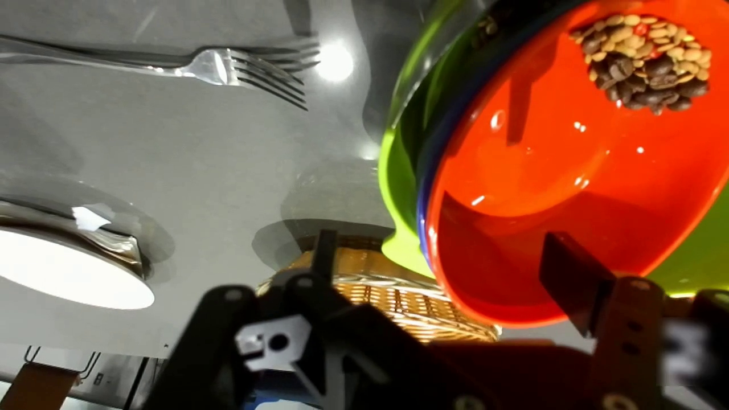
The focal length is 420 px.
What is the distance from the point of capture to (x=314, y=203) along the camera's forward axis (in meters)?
0.336

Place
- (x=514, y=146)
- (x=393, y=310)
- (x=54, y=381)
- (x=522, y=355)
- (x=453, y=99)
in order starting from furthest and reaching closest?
(x=54, y=381), (x=393, y=310), (x=514, y=146), (x=453, y=99), (x=522, y=355)

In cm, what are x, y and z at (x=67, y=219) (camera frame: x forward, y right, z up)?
(42.1, -29.9, -1.4)

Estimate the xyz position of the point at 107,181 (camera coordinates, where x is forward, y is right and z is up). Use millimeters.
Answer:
(354, -218, 20)

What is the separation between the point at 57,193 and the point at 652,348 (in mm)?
457

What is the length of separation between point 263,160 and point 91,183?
0.577 ft

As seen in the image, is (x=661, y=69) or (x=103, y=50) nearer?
(x=661, y=69)

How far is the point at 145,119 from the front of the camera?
11.00 inches

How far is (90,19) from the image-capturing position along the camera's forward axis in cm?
22.0

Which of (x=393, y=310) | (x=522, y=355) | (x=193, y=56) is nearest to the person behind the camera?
(x=522, y=355)

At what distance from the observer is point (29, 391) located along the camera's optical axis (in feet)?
9.742

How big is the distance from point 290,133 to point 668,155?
0.204 m

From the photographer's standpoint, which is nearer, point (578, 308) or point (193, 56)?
point (578, 308)

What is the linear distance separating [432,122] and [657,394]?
0.317 ft

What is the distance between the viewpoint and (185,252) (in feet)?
1.490

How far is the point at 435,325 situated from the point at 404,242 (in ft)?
0.466

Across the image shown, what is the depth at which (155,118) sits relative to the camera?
0.278 meters

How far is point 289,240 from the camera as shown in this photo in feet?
1.298

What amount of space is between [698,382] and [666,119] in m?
0.119

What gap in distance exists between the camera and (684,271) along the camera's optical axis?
19.0 centimetres

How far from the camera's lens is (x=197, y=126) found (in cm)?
27.9

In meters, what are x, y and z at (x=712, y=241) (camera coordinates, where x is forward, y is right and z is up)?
(0.188, 0.156, -0.016)

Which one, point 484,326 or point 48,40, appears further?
point 484,326
